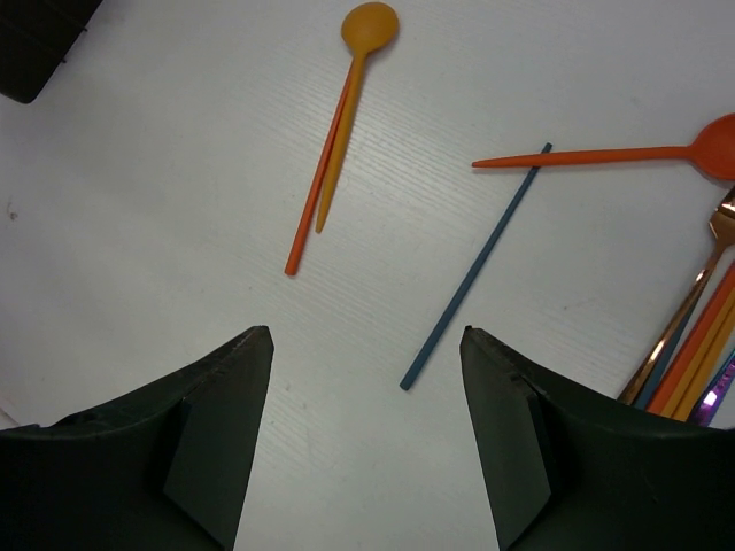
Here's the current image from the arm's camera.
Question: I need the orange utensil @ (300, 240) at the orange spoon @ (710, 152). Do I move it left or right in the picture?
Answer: right

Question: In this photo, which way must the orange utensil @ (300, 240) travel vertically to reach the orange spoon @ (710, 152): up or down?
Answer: up

